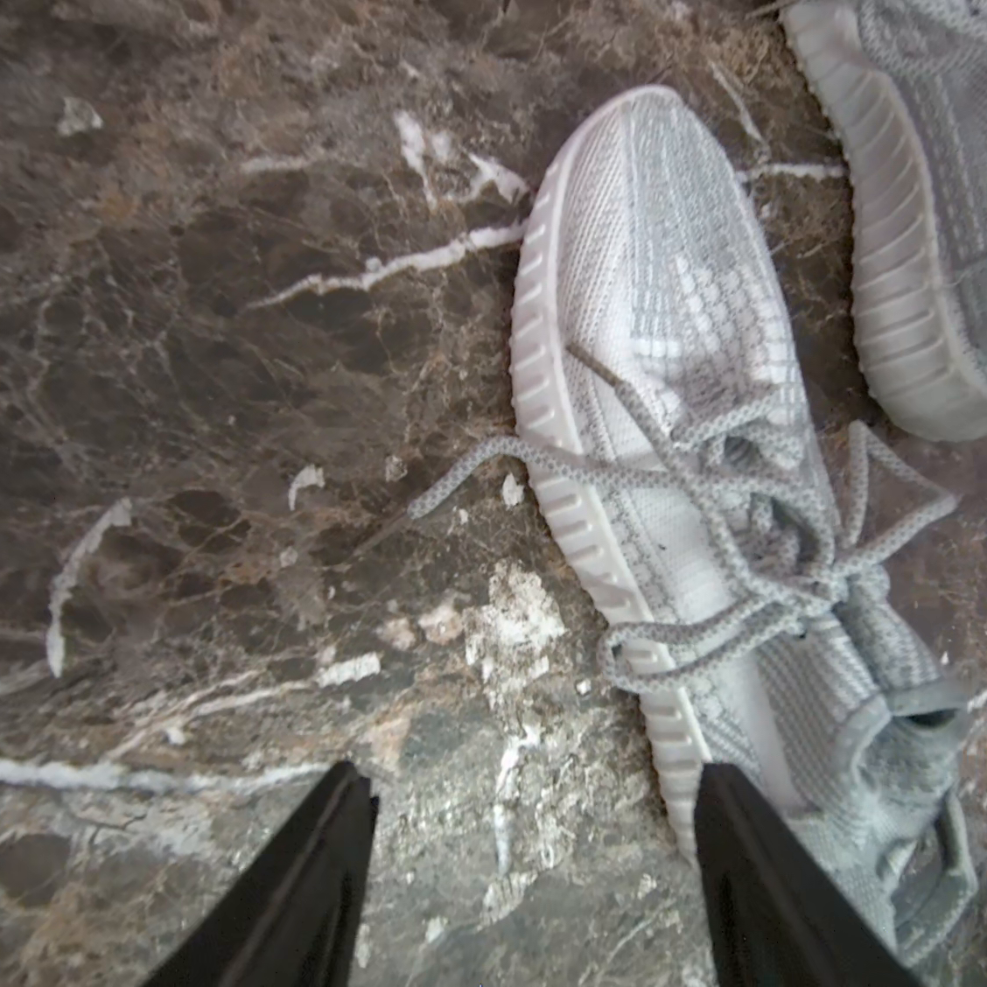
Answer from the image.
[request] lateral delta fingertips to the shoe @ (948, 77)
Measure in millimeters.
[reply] I need to move sideways to line up with the shoe @ (948, 77), and the move is 138 mm to the right.
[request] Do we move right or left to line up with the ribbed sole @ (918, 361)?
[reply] To grasp the ribbed sole @ (918, 361), the jaws have to slide right.
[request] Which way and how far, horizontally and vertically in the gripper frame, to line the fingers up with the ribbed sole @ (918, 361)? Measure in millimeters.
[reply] The in-plane displacement from the gripper axis to the ribbed sole @ (918, 361) amounts to 142 mm to the right and 21 mm up.
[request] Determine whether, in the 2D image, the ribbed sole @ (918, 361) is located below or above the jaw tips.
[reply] The ribbed sole @ (918, 361) appears above the jaw tips in the 2D image.
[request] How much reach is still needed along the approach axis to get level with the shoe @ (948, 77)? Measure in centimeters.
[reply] Looking down the gripper's axis, the fingertips are behind the shoe @ (948, 77) by 16.5 cm.
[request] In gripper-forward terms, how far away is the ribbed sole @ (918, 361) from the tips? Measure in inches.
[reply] The forward distance from the fingertips along the tool axis to the ribbed sole @ (918, 361) is 5.7 in.
